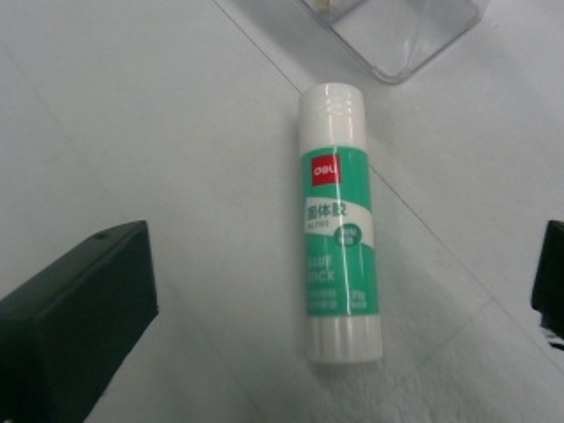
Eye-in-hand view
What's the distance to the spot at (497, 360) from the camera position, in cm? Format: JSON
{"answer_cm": 13.2}
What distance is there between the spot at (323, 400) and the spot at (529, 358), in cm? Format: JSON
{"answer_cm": 7.5}
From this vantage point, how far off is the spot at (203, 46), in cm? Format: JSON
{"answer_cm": 17.9}
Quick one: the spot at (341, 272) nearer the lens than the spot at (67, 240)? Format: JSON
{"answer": true}
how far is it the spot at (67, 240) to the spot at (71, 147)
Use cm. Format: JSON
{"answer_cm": 4.2}
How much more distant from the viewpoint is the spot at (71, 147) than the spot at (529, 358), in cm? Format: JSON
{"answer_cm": 4.4}
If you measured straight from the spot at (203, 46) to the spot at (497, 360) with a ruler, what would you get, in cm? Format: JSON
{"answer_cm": 17.9}
